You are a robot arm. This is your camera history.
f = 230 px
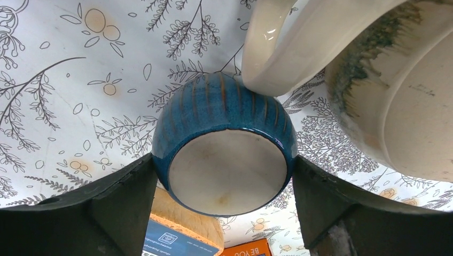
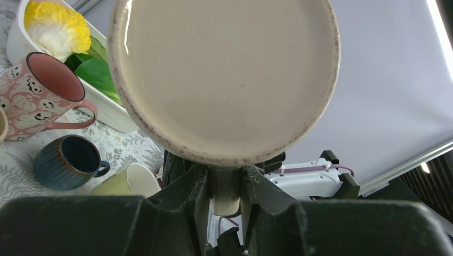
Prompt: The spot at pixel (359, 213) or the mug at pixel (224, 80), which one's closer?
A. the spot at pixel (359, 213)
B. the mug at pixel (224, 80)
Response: A.

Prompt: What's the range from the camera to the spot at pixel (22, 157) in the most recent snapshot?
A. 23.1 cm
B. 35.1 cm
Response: B.

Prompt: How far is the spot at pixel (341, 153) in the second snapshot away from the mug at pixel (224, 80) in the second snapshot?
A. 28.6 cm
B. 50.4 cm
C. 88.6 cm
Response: C.

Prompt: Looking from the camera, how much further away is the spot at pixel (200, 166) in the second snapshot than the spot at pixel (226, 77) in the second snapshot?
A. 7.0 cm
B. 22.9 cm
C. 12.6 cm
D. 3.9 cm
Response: D.

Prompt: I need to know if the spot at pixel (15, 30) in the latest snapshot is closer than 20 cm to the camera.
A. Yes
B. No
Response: B.

